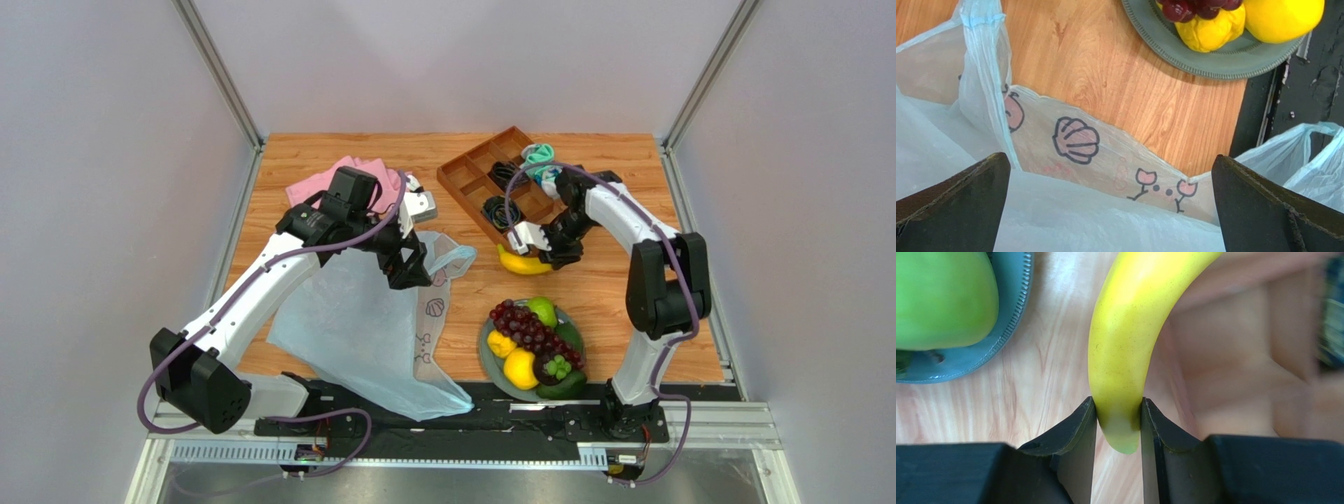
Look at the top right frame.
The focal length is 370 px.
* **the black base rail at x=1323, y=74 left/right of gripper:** right
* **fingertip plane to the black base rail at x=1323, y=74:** 21.6 cm
